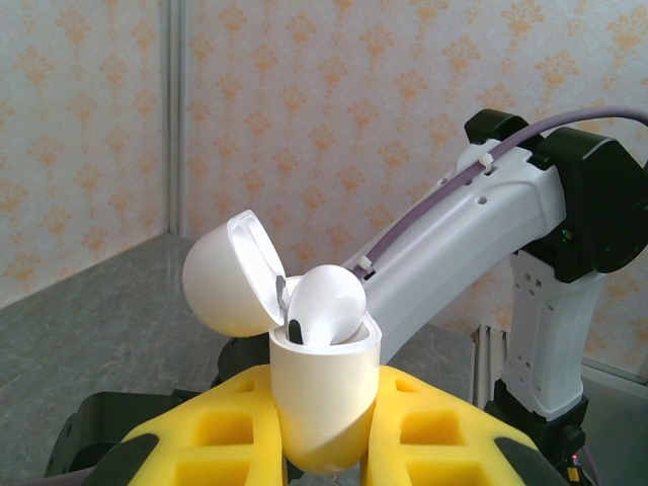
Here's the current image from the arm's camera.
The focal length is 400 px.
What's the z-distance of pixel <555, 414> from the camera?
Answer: 390 mm
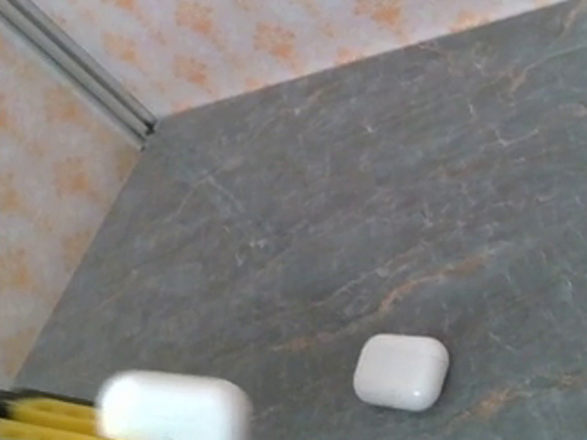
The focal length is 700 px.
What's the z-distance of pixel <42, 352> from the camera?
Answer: 746 mm
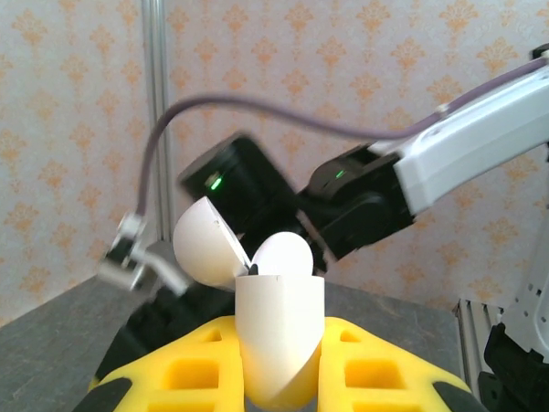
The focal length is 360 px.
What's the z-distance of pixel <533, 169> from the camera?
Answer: 619 mm
